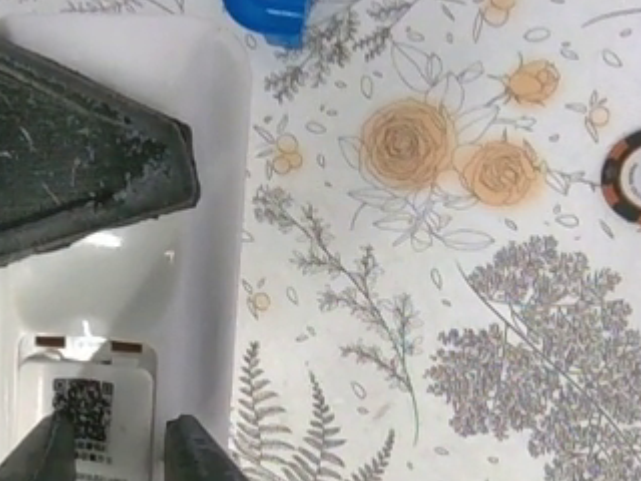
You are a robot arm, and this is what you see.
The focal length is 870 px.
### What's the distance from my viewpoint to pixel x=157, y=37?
about 14.3 centimetres

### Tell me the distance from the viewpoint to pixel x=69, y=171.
about 13.0 centimetres

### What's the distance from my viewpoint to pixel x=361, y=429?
about 39.5 centimetres

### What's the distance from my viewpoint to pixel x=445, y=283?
about 39.6 centimetres

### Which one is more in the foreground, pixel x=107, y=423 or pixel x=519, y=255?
pixel x=107, y=423

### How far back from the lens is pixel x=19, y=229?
about 12.9 centimetres

